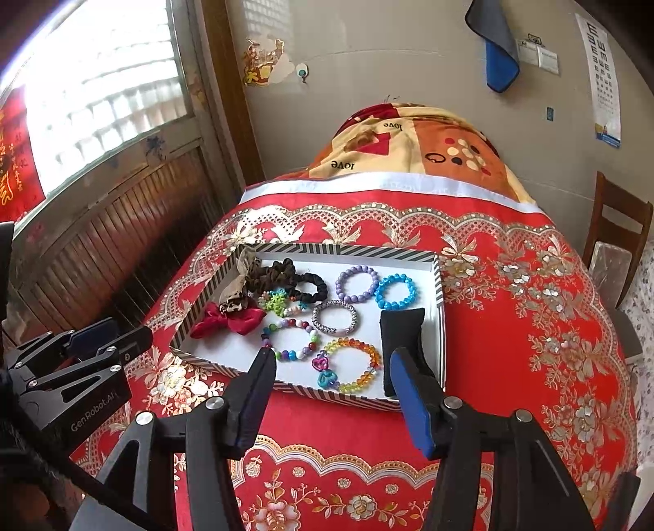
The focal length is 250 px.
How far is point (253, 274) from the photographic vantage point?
0.384 m

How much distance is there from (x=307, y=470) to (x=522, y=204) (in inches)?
24.47

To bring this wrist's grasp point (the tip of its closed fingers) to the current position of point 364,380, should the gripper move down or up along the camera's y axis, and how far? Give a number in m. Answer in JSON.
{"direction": "down", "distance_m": 0.060}

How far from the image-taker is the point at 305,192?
0.517 m

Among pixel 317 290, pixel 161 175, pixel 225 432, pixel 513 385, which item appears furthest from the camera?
pixel 161 175

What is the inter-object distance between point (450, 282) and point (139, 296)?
64.7 centimetres

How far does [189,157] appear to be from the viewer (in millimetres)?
563

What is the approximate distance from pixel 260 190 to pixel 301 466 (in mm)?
563

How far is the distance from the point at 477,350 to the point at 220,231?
21.69 inches

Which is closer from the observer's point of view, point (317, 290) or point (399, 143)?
point (317, 290)

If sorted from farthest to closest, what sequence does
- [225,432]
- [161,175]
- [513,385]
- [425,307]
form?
1. [161,175]
2. [425,307]
3. [513,385]
4. [225,432]

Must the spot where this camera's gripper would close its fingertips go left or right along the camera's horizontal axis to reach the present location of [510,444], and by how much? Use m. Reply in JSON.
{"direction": "right", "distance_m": 0.056}

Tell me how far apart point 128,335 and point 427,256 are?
368mm

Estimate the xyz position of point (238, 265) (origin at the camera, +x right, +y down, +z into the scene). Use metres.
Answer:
(-0.147, -0.040, 0.388)

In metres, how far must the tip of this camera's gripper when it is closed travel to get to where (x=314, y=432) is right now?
0.148

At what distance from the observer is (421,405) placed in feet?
0.248

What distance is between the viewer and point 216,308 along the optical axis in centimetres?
33.4

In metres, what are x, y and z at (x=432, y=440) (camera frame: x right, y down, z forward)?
(0.031, 0.046, 0.062)

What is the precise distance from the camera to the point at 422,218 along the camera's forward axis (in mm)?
431

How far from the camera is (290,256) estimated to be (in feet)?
1.376

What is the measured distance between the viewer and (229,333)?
13.05 inches

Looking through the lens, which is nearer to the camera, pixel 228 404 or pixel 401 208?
pixel 228 404

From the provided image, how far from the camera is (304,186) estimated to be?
1.721ft

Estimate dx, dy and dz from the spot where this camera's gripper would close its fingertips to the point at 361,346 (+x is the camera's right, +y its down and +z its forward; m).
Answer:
(0.036, 0.030, 0.159)

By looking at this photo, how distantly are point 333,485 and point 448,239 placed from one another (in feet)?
1.355

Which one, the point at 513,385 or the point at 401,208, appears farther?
the point at 401,208

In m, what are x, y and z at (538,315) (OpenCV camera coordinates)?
(0.308, 0.038, 0.275)
